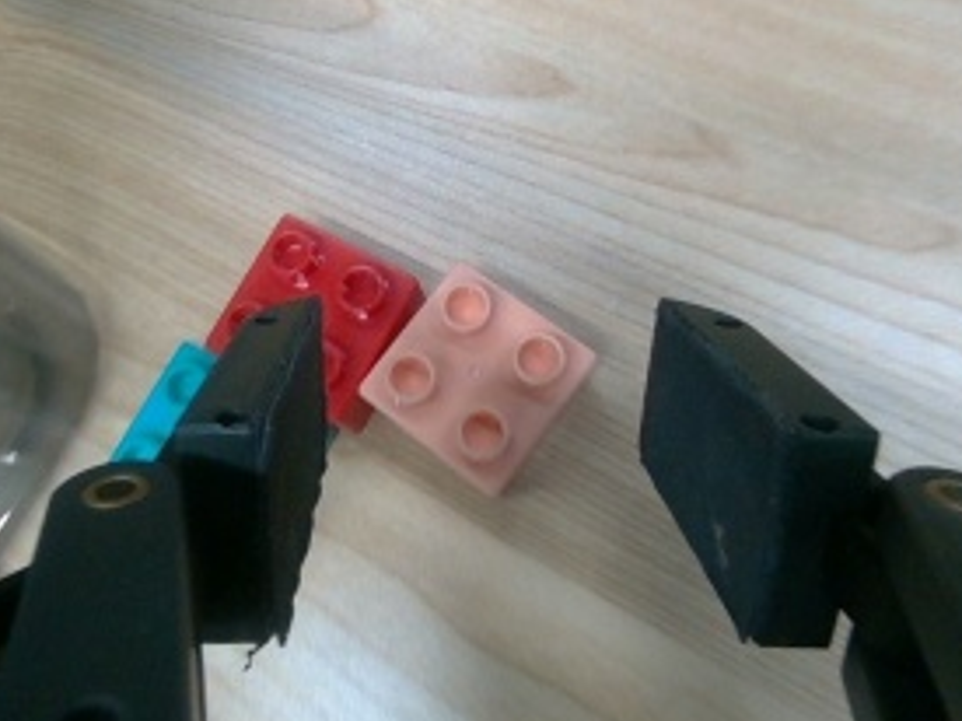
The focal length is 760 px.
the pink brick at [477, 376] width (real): 1.2 inches.
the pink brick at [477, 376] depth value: 5.5 inches.
